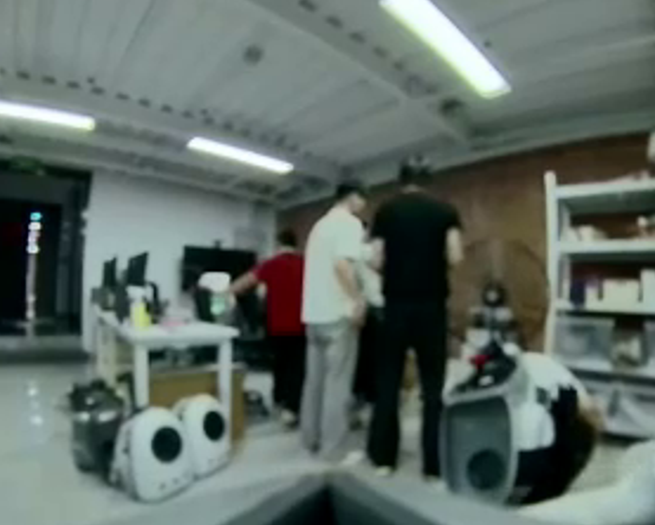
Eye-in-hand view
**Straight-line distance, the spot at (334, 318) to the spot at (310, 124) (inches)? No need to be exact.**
106 in

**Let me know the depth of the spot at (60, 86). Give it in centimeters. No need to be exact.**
Looks like 270 cm.

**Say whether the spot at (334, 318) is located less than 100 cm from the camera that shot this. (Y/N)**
N

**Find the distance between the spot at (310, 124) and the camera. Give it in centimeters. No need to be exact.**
It's roughly 387 cm from the lens.

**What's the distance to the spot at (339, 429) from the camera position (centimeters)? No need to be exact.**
About 190 cm from the camera.

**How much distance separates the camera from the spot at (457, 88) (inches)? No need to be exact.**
About 111 in from the camera.

